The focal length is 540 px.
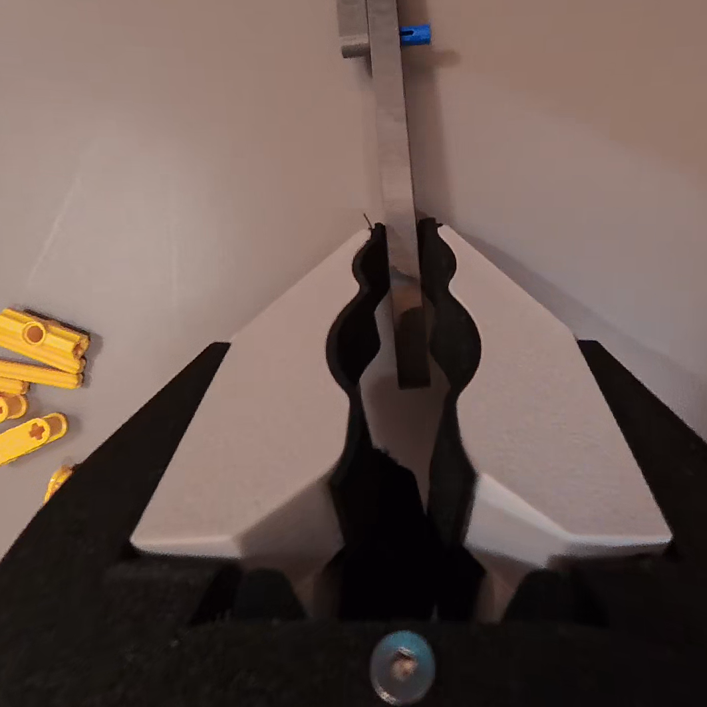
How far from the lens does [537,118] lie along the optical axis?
0.458 ft

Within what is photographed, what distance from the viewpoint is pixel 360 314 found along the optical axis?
0.104 meters

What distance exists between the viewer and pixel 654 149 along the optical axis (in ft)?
0.443

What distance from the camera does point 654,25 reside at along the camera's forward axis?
131 mm

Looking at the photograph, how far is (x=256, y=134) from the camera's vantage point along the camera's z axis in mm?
153

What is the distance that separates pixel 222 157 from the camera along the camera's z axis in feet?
0.511

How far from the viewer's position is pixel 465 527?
0.245 feet

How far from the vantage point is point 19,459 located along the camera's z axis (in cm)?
17.5

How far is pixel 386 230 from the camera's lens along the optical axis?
0.459ft

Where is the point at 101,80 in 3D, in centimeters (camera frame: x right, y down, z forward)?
(-7.3, -8.2, 15.9)

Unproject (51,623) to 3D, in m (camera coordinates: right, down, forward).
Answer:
(-0.031, 0.027, 0.064)
